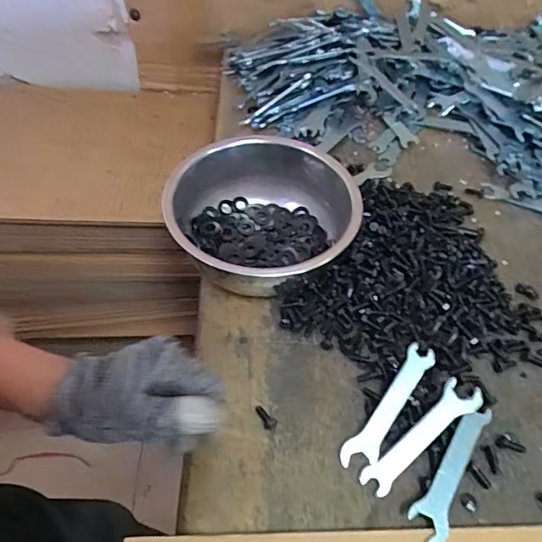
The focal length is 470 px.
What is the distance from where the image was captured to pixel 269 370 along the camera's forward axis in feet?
1.284

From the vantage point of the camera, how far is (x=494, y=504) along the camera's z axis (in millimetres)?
332

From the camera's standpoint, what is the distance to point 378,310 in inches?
16.46

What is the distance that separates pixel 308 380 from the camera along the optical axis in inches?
15.10

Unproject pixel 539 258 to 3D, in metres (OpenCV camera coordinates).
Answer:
(0.278, -0.013, 0.482)

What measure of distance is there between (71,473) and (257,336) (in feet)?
0.960

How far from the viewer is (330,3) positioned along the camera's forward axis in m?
0.737

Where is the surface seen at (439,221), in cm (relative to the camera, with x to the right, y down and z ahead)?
(17.9, -5.2, 49.5)

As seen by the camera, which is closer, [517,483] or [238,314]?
[517,483]

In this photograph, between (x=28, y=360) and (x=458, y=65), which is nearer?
(x=28, y=360)

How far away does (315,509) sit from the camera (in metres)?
0.328

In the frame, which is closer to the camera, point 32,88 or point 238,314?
point 238,314

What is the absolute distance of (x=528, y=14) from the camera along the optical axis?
78.6 cm

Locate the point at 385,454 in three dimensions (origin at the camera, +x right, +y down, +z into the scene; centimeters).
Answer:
(8.5, 13.7, 34.9)

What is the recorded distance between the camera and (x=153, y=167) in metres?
0.688

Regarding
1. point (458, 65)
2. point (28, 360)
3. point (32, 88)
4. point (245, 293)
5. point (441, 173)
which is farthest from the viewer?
point (32, 88)

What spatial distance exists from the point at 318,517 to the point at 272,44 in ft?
1.919

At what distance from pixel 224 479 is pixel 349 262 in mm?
212

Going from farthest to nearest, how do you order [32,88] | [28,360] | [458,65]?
[32,88], [458,65], [28,360]

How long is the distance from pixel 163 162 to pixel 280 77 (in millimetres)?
211

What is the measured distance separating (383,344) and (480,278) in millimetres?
126

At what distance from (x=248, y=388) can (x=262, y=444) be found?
0.046 m

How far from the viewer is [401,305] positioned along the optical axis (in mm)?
424
